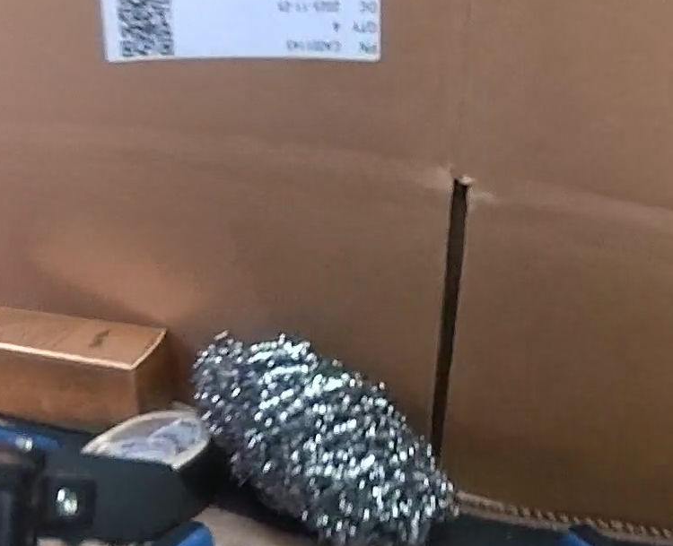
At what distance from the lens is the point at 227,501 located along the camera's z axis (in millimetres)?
177

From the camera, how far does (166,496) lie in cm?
12.9

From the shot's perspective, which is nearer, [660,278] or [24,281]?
[660,278]

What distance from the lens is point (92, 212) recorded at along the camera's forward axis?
200 millimetres

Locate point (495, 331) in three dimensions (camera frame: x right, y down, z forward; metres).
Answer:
(0.039, 0.014, 0.160)

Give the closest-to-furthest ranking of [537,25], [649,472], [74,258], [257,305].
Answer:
[537,25] < [649,472] < [257,305] < [74,258]

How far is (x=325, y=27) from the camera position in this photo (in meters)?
0.146

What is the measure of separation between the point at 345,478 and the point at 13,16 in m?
0.168

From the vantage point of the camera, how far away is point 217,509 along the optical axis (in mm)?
174

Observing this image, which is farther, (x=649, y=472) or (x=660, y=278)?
(x=649, y=472)

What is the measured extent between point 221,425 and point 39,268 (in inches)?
3.96

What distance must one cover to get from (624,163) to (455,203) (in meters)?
0.040

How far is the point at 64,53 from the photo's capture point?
0.585 feet

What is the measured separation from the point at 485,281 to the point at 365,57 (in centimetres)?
5.9

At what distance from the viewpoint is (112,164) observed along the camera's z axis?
0.617ft

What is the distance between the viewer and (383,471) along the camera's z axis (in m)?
0.155

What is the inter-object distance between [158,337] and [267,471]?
66mm

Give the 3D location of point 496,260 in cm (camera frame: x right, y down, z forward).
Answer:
(3.7, -0.3, 15.3)

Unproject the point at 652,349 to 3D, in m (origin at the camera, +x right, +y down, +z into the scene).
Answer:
(0.074, 0.016, 0.145)

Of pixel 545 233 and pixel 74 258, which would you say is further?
pixel 74 258

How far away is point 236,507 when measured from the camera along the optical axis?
0.175 metres

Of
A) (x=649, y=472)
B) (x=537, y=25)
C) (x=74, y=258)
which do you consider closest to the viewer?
(x=537, y=25)

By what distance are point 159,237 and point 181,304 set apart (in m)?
0.022
